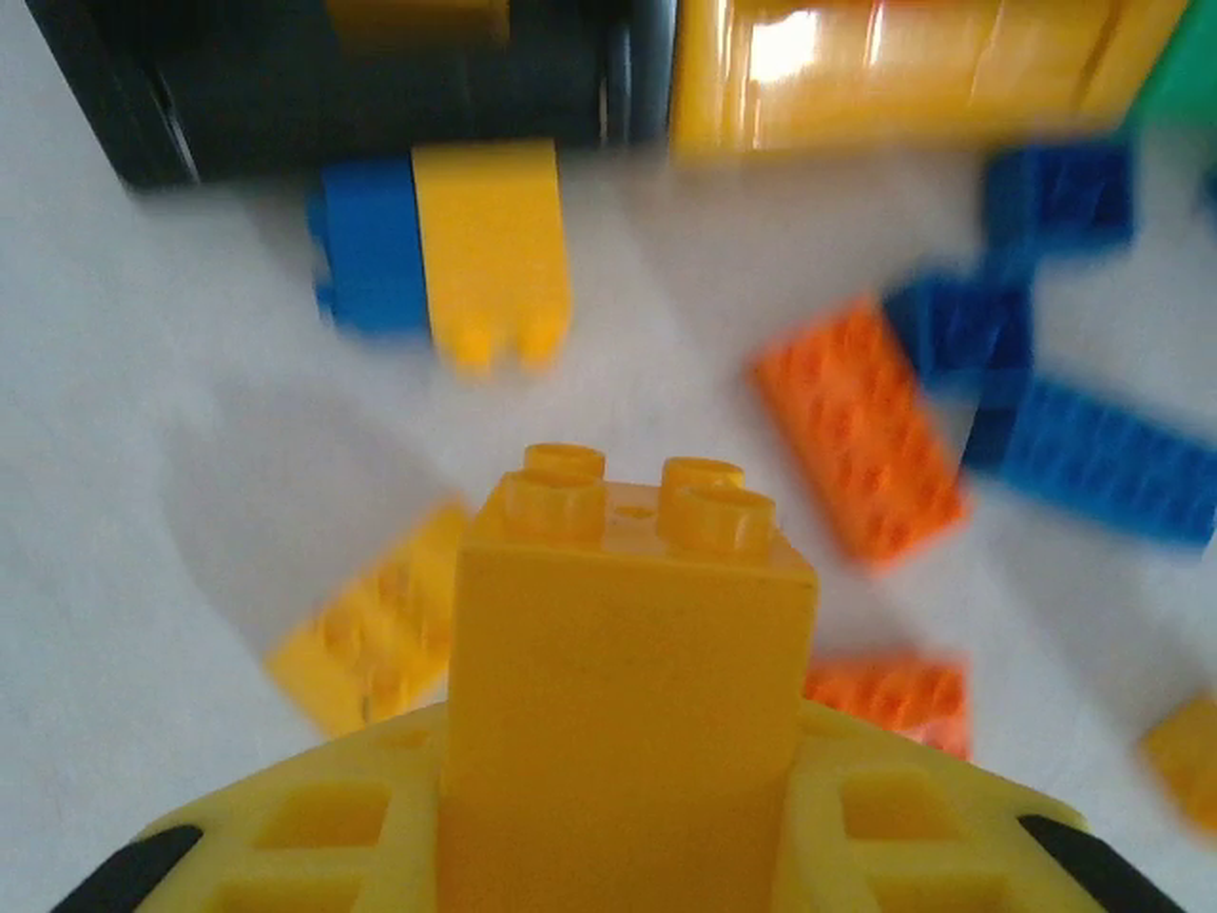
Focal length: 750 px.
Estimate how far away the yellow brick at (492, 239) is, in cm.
16.7
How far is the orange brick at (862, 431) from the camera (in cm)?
18.8
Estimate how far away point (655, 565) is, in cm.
6.4
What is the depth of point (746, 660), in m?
0.067
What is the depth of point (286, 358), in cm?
19.1
